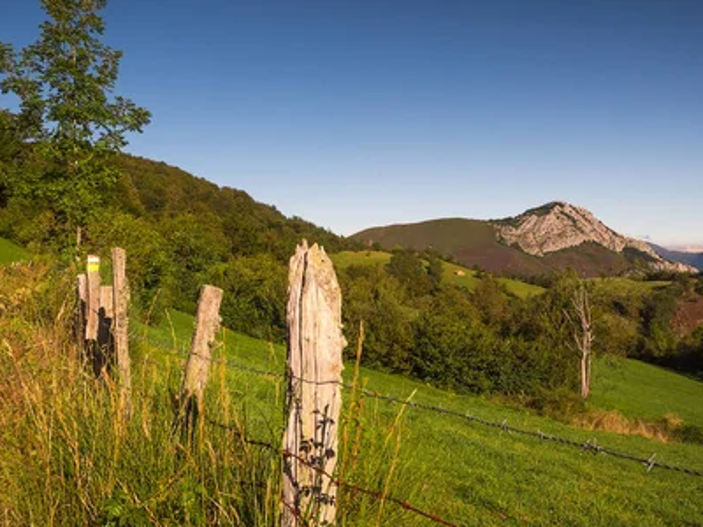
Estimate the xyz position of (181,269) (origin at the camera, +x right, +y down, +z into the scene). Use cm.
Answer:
(-1277, 40, 3656)

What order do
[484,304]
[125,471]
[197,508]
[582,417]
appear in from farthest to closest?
[484,304] → [582,417] → [125,471] → [197,508]

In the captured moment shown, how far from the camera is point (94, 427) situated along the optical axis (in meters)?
3.34

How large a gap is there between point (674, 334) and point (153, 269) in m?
82.1

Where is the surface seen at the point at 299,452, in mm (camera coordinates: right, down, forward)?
(-233, 848, 2243)

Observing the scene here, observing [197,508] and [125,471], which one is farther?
[125,471]

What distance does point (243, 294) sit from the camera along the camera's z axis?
39.5 m

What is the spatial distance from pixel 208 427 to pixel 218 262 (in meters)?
43.4

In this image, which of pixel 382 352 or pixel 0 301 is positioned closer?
pixel 0 301

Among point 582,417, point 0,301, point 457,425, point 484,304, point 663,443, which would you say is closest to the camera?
point 0,301

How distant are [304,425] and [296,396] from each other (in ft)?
0.44

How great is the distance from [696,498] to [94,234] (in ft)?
46.5

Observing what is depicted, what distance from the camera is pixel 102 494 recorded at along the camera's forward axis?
9.18 feet

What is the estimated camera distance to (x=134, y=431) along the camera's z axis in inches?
126

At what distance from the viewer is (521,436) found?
53.9 ft

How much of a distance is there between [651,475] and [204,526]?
44.6 ft

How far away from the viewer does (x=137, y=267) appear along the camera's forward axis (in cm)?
1681

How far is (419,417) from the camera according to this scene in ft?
55.3

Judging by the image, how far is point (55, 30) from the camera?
9.99 meters

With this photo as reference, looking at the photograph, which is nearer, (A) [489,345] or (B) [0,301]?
(B) [0,301]

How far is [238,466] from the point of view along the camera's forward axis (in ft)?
9.08

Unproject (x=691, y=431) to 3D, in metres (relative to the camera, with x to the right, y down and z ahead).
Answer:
(19.14, 9.38, 27.75)

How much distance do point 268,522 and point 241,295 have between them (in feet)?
122
